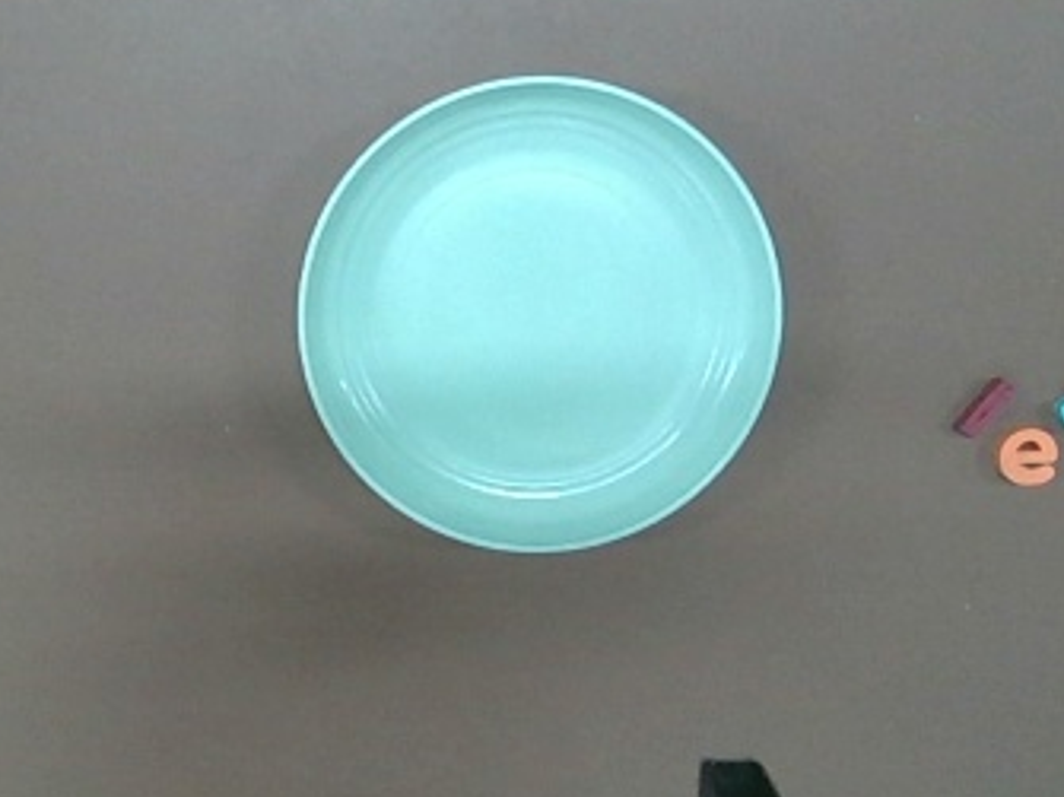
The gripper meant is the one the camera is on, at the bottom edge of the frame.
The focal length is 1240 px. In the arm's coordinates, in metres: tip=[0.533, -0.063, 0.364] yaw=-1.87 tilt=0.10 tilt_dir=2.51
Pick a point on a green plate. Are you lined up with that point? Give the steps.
Green plate: at (538, 315)
Going straight down, the gripper lands at: (421, 310)
Gap right in the picture ≈ 0.049 m
Gap up in the picture ≈ -0.004 m
Picture right, in the arm's axes = (cos(yaw), sin(yaw)) = (cos(-1.87), sin(-1.87)) = (-0.295, -0.956)
Picture up, in the arm's axes = (-sin(yaw), cos(yaw)) = (0.956, -0.295)
Move = gap right × picture right + gap up × picture up = 0.049 × (-0.295, -0.956) + (-0.004) × (0.956, -0.295) = (-0.018, -0.046) m
New position = tip + move = (0.533, -0.063) + (-0.018, -0.046) = (0.515, -0.109) m
Distance to move = √((-0.018)² + (-0.046)²) = 0.049 m
Lined up (within 0.02 m)? 0.049 ≥ 0.02, so no
